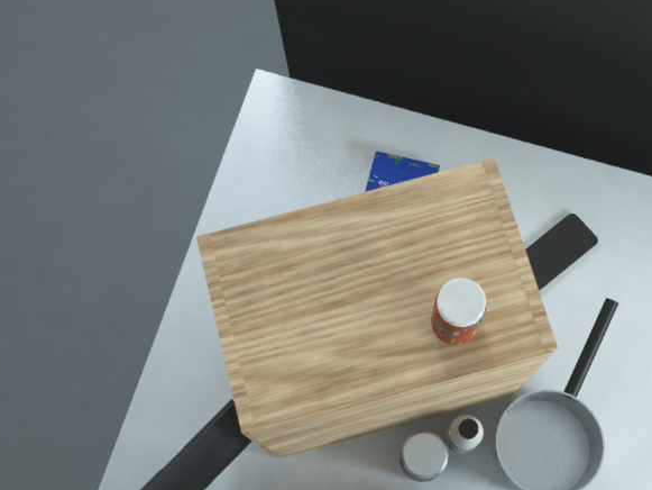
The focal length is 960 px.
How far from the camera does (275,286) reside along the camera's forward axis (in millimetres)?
1280

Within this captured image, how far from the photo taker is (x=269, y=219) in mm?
1307

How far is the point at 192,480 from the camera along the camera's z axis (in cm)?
140.4

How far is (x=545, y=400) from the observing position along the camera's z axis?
161.9 centimetres

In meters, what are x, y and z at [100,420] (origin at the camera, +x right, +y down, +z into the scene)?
(-0.601, 0.468, 2.555)

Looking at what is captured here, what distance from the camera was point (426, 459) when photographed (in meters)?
1.503

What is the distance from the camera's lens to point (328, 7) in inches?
71.84

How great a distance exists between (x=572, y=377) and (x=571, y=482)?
7.29 inches

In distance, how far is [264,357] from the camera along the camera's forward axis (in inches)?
49.32

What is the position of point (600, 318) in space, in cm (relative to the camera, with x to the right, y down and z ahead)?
(44.1, 11.8, 154.4)

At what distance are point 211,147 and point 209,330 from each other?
115.9 centimetres

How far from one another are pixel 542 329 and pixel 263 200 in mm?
678

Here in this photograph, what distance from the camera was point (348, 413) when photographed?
4.208ft

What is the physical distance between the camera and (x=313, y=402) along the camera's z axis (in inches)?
48.51

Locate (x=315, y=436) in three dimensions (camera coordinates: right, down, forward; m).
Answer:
(-0.015, 0.288, 1.446)
